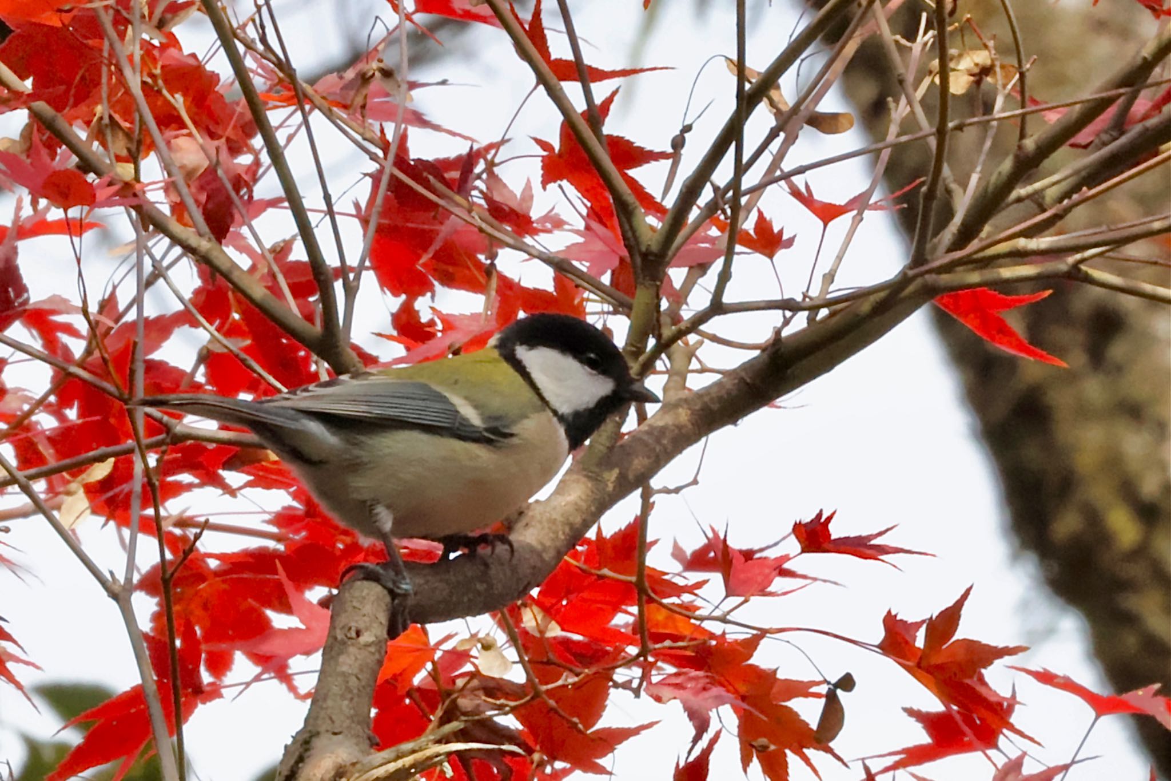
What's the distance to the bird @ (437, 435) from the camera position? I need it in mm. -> 419
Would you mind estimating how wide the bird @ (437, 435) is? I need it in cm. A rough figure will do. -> 5
